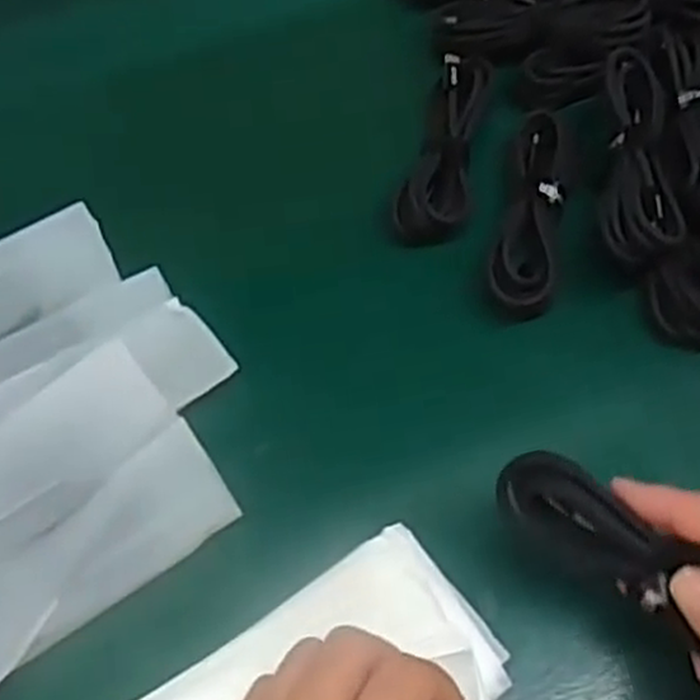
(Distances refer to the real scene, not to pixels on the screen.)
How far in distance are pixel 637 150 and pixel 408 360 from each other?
15.1cm

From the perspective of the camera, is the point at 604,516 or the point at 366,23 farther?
the point at 366,23

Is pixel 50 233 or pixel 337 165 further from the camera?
pixel 337 165

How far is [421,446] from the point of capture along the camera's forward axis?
472 mm

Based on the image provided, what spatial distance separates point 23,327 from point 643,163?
290 millimetres

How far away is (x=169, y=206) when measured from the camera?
1.554 ft

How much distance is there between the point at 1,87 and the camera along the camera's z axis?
0.562 m

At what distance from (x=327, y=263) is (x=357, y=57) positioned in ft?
0.365

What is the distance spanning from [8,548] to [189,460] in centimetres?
7.6

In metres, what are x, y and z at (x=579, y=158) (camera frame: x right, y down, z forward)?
(0.112, -0.093, 0.443)

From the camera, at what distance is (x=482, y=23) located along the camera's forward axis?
488 millimetres

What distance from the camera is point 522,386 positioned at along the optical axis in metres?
0.454

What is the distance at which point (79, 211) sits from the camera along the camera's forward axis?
44.2 centimetres

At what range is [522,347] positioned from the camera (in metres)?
0.455

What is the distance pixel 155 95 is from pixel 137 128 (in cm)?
1.9

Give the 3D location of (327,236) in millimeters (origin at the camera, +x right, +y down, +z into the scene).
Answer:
(-12, -59, 477)

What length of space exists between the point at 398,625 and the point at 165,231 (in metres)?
0.231

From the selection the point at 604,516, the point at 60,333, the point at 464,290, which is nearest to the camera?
the point at 604,516

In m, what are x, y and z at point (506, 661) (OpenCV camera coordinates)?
(0.061, 0.120, 0.354)

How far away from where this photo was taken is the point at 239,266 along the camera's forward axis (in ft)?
1.569

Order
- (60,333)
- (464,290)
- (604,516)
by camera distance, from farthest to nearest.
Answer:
1. (464,290)
2. (60,333)
3. (604,516)

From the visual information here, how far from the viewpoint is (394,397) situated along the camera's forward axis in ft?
1.562
